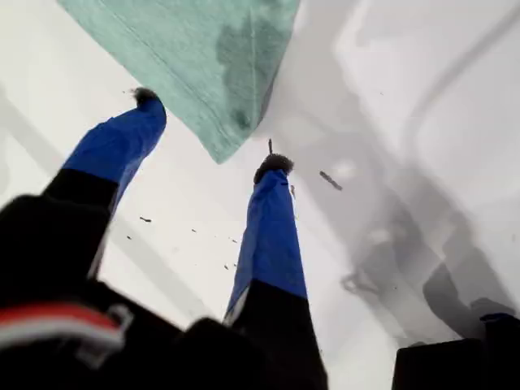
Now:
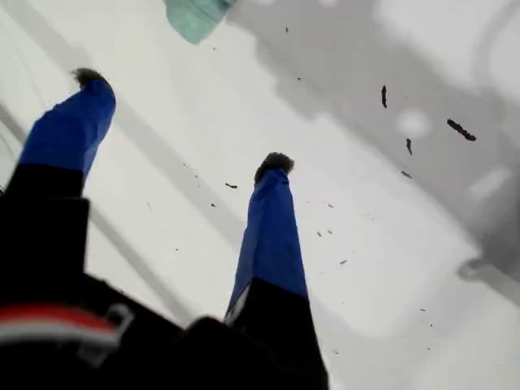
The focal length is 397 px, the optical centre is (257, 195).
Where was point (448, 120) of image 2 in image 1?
[320, 172]
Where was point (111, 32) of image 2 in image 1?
[20, 71]
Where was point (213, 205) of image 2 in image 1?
[128, 235]
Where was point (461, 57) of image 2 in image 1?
[322, 118]
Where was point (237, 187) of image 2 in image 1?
[149, 219]
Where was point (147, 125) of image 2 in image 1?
[59, 159]
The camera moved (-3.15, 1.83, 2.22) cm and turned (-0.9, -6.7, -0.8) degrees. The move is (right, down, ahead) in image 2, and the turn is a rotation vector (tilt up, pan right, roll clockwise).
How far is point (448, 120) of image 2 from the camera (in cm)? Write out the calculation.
In image 1: (320, 172)
Lens distortion: small
With the camera's turn undone = (320, 172) rotated by (0.9, 6.7, 0.8) degrees = (369, 166)
Disparity in x = 369 - 448 = -79 px
Pixels from centre = 369 - 257 = 112 px
Depth = (focal length * move right - pixels from centre * move ahead) / disparity = (397 * (-3.15) - 112 * 2.22) / (-79) = (-1250.55 - 248.64) / (-79) = -1499.19 / (-79) = 19.0 cm
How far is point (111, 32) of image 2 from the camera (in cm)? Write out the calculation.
In image 1: (20, 71)
Lens distortion: small
With the camera's turn undone = (20, 71) rotated by (0.9, 6.7, 0.8) degrees = (80, 69)
Disparity in y = 69 - 32 = 37 px
Pixels from centre = 69 - 195 = -126 px
Depth = (focal length * move down - pixels from centre * move ahead) / disparity = (397 * 1.83 - (-126) * 2.22) / 37 = (726.51 - (-279.72)) / 37 = 1006.23 / 37 = 27.2 cm
